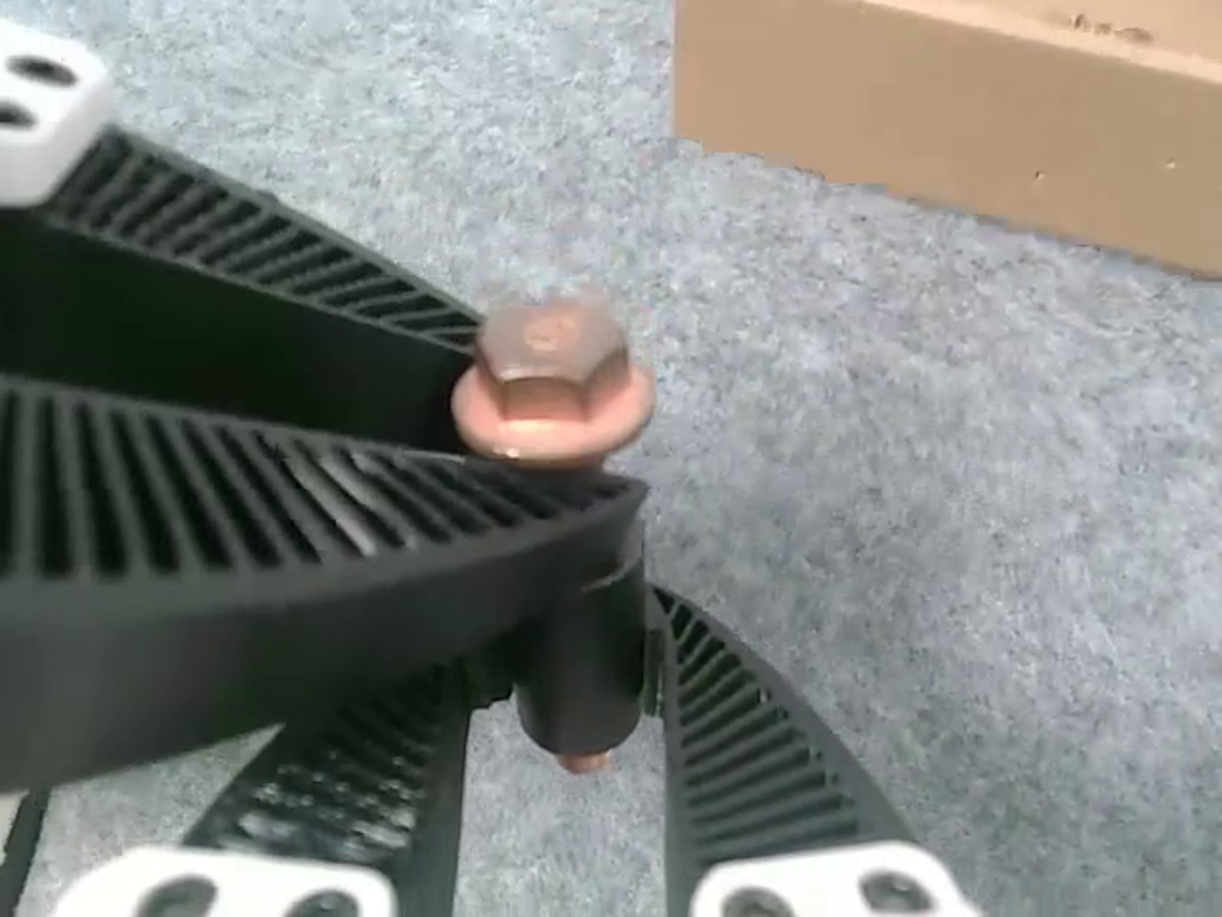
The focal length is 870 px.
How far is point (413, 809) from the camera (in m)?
0.09
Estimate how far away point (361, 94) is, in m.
0.31
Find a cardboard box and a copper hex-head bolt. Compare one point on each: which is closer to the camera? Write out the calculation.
Cardboard box: pixel (1066, 119), depth ≈ 24.2 cm
Copper hex-head bolt: pixel (554, 396), depth ≈ 10.3 cm
Comparison: 10.3 < 24.2
Closer: copper hex-head bolt
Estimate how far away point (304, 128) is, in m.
0.31
